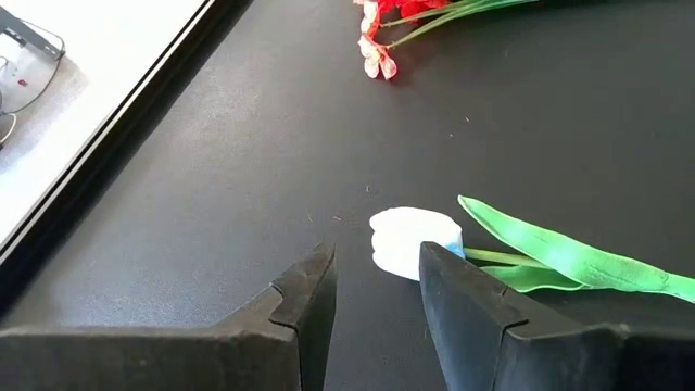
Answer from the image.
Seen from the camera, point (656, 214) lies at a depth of 16.6 cm.
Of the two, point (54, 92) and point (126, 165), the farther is point (54, 92).
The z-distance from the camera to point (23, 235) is 27.6 cm.
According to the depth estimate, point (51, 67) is 229.2 cm from the camera.
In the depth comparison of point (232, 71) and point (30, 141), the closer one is point (232, 71).
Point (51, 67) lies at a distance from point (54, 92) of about 28.8 cm.
